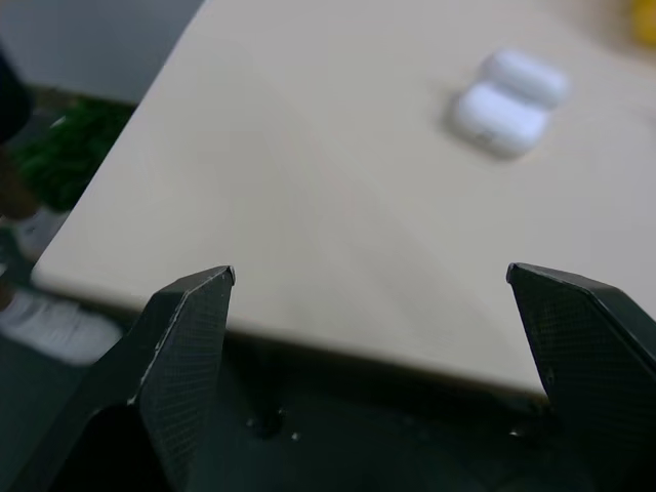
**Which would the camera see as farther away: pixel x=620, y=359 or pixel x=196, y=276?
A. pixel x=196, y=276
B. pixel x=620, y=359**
A

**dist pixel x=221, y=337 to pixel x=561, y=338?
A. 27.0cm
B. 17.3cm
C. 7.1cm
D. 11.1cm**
C

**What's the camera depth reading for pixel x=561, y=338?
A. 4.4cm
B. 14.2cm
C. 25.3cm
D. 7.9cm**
D

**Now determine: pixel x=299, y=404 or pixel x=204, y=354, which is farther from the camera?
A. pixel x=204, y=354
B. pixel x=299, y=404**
B

